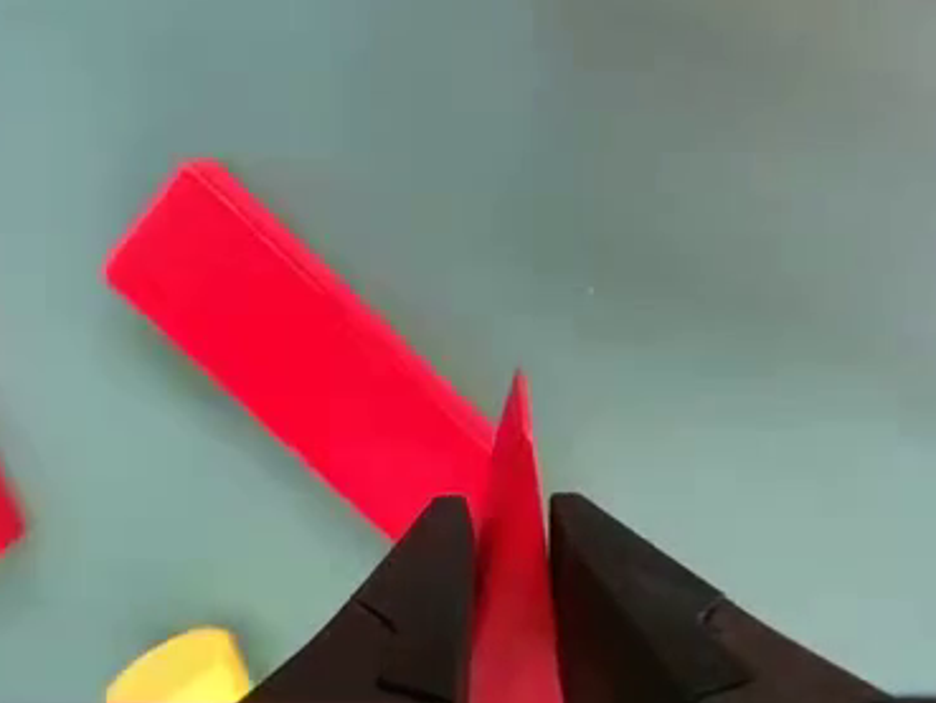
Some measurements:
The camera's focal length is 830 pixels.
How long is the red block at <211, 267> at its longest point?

8.2 cm

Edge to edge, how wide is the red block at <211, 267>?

3.2 cm

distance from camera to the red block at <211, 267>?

16.1 cm

